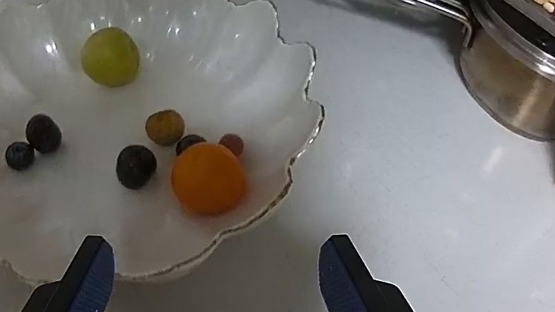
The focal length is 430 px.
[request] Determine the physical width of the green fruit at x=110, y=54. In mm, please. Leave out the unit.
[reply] 49
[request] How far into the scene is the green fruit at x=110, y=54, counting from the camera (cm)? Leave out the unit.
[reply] 32.3
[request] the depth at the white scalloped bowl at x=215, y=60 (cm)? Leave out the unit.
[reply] 35.1
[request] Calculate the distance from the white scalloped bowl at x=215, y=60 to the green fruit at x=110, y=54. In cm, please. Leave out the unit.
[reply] 8.6
